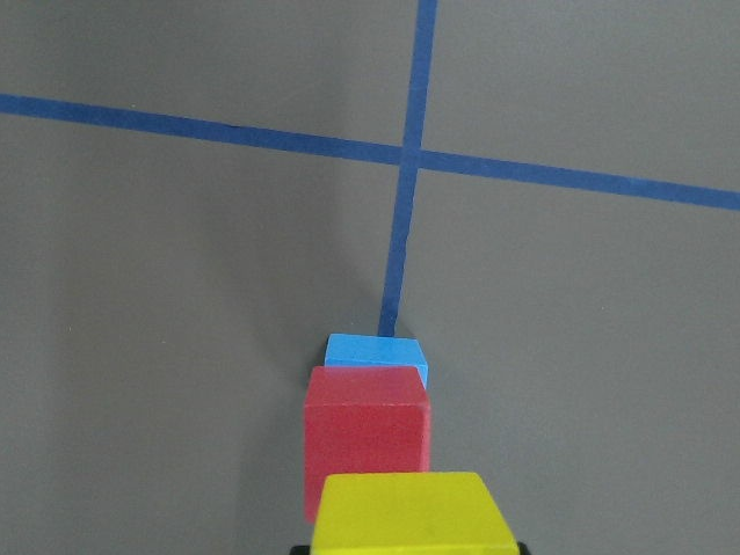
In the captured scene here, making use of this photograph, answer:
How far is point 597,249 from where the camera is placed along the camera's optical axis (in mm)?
302

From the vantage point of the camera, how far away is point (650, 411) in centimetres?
31.7

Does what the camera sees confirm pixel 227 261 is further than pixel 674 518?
No

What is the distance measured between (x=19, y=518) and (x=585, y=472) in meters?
0.338

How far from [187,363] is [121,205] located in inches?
3.69

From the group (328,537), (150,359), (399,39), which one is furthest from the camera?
(150,359)

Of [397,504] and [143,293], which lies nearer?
[397,504]

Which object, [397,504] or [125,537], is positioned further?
[125,537]

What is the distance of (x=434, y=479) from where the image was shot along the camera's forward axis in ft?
0.552

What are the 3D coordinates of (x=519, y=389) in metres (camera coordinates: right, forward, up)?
(0.087, 0.313, -0.066)

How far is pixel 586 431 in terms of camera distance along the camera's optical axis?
31.8 centimetres

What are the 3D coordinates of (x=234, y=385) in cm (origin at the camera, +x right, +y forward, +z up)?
(-7.7, 30.8, -6.2)

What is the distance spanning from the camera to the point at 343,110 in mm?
287

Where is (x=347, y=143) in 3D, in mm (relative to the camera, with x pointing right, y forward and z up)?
(-12, 289, 72)

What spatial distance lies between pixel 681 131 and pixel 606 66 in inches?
2.18

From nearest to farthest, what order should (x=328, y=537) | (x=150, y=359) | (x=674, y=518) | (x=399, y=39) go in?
(x=328, y=537) < (x=399, y=39) < (x=150, y=359) < (x=674, y=518)

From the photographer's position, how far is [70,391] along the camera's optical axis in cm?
30.5

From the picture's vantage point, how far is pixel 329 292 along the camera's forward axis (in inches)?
11.86

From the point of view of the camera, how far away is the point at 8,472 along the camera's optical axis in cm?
31.2

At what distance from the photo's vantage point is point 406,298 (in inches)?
11.94

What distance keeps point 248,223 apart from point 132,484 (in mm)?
169

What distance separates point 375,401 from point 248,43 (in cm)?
19.5

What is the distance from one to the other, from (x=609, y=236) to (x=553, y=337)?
0.212 feet
